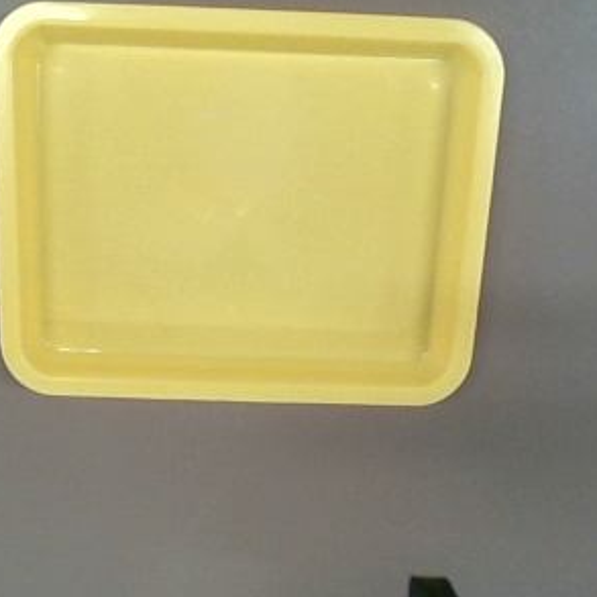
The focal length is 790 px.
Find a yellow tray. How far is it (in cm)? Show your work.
Location: (243, 194)
Endpoints: (235, 398), (248, 11)
Apparent size = sqrt((248 - 235)**2 + (398 - 11)**2) = 387 px
True size ~ 26.3 cm
Depth = focal length * true size / apparent size = 790 * 26.3 / 387 = 53.7 cm
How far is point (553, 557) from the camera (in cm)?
62.8
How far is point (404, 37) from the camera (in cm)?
51.1
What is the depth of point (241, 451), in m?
0.603
